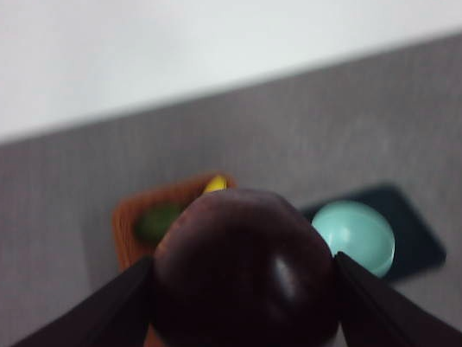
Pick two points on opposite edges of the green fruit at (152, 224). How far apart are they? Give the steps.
Real size: about 7.2 cm
Opposite edges: (140, 242), (168, 203)
Size in pixels = sqrt((168 - 140)^2 + (242 - 203)^2) = 48 px
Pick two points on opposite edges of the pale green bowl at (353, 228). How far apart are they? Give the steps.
Real size: about 12.5 cm
Opposite edges: (316, 213), (394, 251)
Size in pixels = sqrt((394 - 316)^2 + (251 - 213)^2) = 87 px
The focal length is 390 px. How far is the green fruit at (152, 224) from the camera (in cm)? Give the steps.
Depth = focal length * real size / size in pixels = 390 * 7.2 / 48 = 58.5 cm
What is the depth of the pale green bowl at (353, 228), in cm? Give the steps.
Depth = focal length * real size / size in pixels = 390 * 12.5 / 87 = 56.0 cm
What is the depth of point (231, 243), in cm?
9.7
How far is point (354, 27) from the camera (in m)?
0.88
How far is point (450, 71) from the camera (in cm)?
89.4
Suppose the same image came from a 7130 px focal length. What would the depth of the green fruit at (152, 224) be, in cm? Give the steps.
Depth = focal length * real size / size in pixels = 7130 * 7.2 / 48 = 1069.5 cm
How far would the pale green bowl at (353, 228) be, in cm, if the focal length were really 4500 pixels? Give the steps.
Depth = focal length * real size / size in pixels = 4500 * 12.5 / 87 = 646.6 cm
